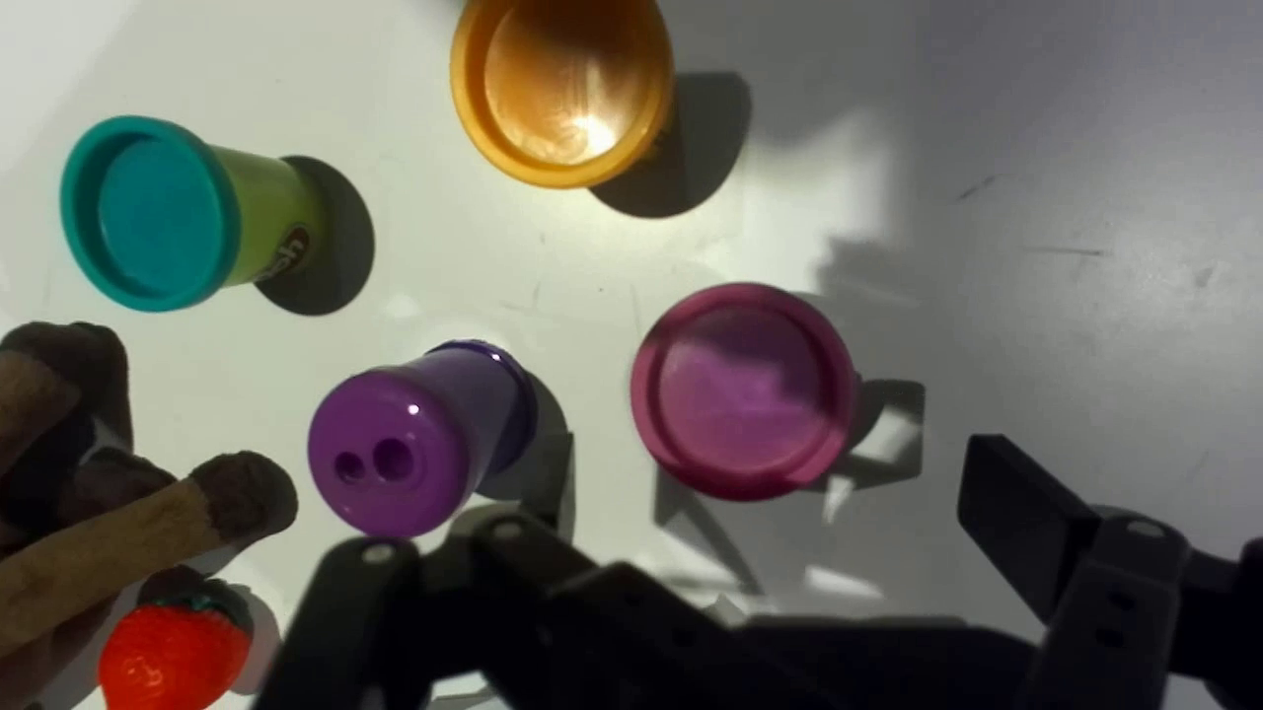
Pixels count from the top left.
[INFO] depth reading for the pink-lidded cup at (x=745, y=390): 0.167 meters.
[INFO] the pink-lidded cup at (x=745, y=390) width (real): 0.051 meters.
